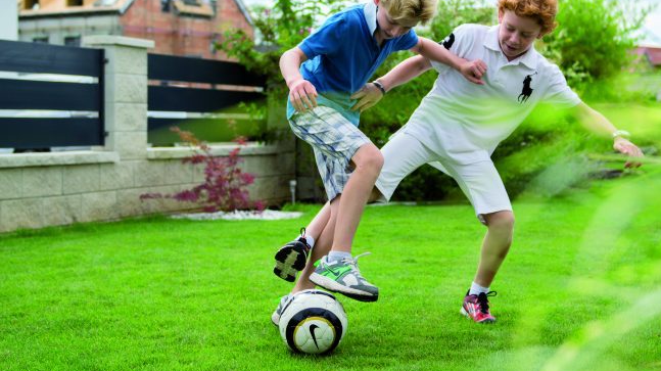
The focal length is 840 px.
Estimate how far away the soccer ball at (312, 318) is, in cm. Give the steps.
Edges: (278, 322), (347, 322)
True size ≈ 30.2 cm
Apparent size = 347 - 278 = 69 px
Depth = focal length · true size / apparent size = 840 · 30.2 / 69 = 367.7 cm
